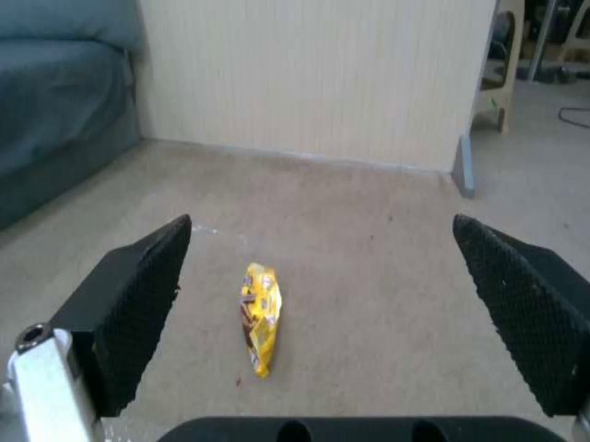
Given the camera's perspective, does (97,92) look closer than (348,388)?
No

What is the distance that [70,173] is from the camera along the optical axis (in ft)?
3.086

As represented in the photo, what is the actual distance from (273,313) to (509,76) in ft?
4.453

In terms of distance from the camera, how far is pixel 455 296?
2.009 feet

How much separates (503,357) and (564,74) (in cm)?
260.1

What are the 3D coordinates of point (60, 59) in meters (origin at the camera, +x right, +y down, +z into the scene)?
(-0.679, -0.353, 0.860)

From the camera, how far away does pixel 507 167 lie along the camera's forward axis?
3.568 feet

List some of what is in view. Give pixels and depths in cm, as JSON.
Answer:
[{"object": "wrapper", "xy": [261, 316], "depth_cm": 55.4}]

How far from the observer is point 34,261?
705 mm

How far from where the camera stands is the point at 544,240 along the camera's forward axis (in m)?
0.762

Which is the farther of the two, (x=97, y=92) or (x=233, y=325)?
(x=97, y=92)

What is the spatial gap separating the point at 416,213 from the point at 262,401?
596 mm

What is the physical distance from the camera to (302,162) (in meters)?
1.096

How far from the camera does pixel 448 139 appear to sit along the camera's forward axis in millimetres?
991

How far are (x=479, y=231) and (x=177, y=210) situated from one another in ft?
2.864

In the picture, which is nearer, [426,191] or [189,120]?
[426,191]

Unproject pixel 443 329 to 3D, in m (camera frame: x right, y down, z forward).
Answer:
(0.271, 0.149, 0.552)

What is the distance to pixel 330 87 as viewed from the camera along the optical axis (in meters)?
1.011
